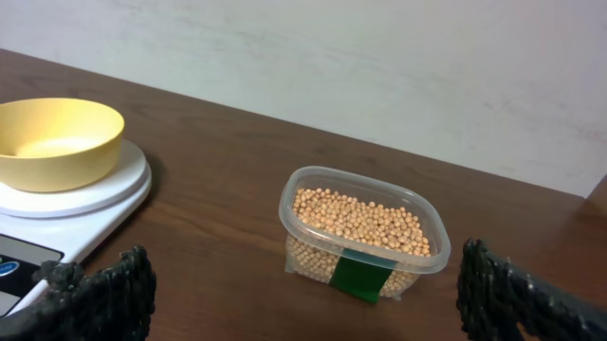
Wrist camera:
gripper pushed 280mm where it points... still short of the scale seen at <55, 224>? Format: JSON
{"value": false}

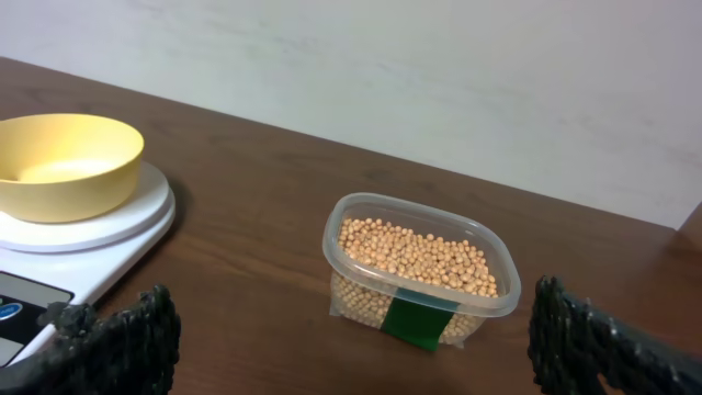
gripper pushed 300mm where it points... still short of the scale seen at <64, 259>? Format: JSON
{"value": false}

